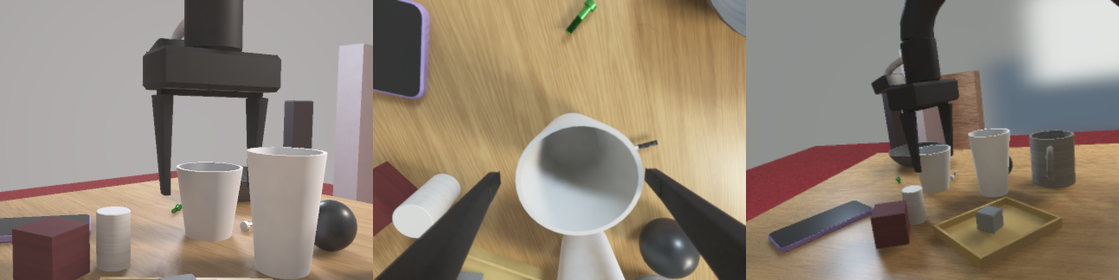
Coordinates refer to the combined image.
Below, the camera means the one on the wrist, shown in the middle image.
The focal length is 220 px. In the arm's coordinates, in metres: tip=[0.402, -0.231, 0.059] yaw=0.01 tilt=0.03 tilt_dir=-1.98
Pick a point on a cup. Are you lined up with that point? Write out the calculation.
Cup: pixel (579, 176)
Where the gripper would land: (569, 151)
Offset right in the picture ≈ 0.008 m
Offset up in the picture ≈ -0.016 m
Picture right, in the arm's axes = (cos(yaw), sin(yaw)) = (cos(0.01), sin(0.01)) = (1.000, 0.010)
Picture up, in the arm's axes = (-sin(yaw), cos(yaw)) = (-0.010, 1.000)
Move = offset right × picture right + offset up × picture up = 0.008 × (1.000, 0.010) + (-0.016) × (-0.010, 1.000) = (0.008, -0.016) m
Target = tip + move = (0.402, -0.231) + (0.008, -0.016) = (0.410, -0.247) m
Length of the move = √(0.008² + (-0.016)²) = 0.018 m
Lined up (within 0.02 m)? 0.018 < 0.02, so yes
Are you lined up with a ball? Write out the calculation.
Ball: pixel (668, 249)
Where the gripper would land: (569, 151)
Offset right in the picture ≈ 0.080 m
Offset up in the picture ≈ -0.073 m
Picture right, in the arm's axes = (cos(yaw), sin(yaw)) = (cos(0.01), sin(0.01)) = (1.000, 0.010)
Picture up, in the arm's axes = (-sin(yaw), cos(yaw)) = (-0.010, 1.000)
Move = offset right × picture right + offset up × picture up = 0.080 × (1.000, 0.010) + (-0.073) × (-0.010, 1.000) = (0.081, -0.072) m
Target = tip + move = (0.402, -0.231) + (0.081, -0.072) = (0.483, -0.303) m
Length of the move = √(0.081² + (-0.072)²) = 0.108 m
Lined up (within 0.02 m)? 0.108 ≥ 0.02, so no
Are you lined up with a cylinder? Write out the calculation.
Cylinder: pixel (426, 205)
Where the gripper would land: (569, 151)
Offset right in the picture ≈ -0.111 m
Offset up in the picture ≈ -0.025 m
Picture right, in the arm's axes = (cos(yaw), sin(yaw)) = (cos(0.01), sin(0.01)) = (1.000, 0.010)
Picture up, in the arm's axes = (-sin(yaw), cos(yaw)) = (-0.010, 1.000)
Move = offset right × picture right + offset up × picture up = -0.111 × (1.000, 0.010) + (-0.025) × (-0.010, 1.000) = (-0.111, -0.026) m
Target = tip + move = (0.402, -0.231) + (-0.111, -0.026) = (0.291, -0.257) m
Length of the move = √((-0.111)² + (-0.026)²) = 0.114 m
Lined up (within 0.02 m)? 0.114 ≥ 0.02, so no
